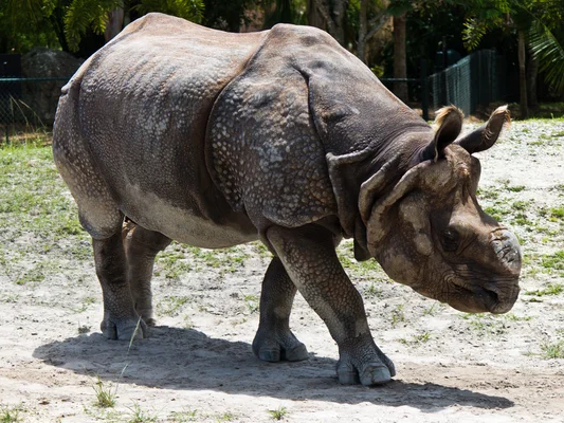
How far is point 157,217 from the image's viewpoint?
7.27 metres

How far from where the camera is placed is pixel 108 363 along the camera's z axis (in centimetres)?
728

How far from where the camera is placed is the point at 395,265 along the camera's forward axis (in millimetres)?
6104

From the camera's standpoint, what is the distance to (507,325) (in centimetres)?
792

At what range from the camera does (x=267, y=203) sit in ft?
20.6

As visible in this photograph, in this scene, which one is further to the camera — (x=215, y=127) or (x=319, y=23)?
(x=319, y=23)

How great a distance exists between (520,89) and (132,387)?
20.4 meters

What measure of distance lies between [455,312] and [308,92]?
2651 millimetres

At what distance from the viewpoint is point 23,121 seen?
21370 mm

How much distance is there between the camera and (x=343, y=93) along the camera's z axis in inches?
249

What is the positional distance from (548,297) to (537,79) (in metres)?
20.8

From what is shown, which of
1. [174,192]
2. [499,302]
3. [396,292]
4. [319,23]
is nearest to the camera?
[499,302]

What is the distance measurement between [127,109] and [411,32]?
837 inches

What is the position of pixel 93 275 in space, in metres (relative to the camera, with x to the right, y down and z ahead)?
(-1.65, 0.56, 9.77)

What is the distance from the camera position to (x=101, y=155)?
292 inches

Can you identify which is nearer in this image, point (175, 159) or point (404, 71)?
point (175, 159)

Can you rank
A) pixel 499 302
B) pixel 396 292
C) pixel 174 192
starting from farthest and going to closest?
pixel 396 292, pixel 174 192, pixel 499 302

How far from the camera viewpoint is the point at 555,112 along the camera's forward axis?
2514 cm

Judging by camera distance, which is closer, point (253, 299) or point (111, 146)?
point (111, 146)

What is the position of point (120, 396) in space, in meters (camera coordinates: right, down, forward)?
(-0.88, 1.00, 6.07)

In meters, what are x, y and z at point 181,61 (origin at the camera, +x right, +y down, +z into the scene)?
(-0.63, -0.94, 7.01)

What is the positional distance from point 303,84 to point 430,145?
0.93 meters

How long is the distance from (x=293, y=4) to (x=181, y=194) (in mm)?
17732
